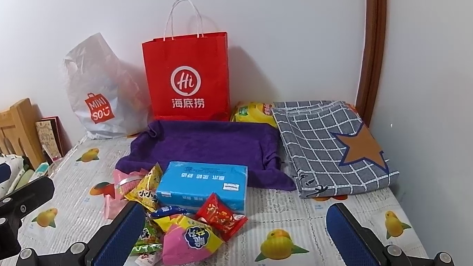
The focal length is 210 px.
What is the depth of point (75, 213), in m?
0.347
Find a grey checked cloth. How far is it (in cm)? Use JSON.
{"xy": [313, 129], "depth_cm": 56.9}
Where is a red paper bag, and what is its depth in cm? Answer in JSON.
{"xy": [188, 78], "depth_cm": 54.5}
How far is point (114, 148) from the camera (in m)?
0.552
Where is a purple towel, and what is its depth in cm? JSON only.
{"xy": [215, 142], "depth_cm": 56.7}
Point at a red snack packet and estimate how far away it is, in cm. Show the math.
Position in the image: (215, 213)
Endpoints: (203, 203), (238, 230)
Size in pixels = sqrt((238 - 203)^2 + (230 - 203)^2) = 44 px
Actual size ≈ 7.1 cm
Distance = focal length * actual size / size in pixels = 210 * 7.1 / 44 = 33.9 cm
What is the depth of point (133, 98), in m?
0.573
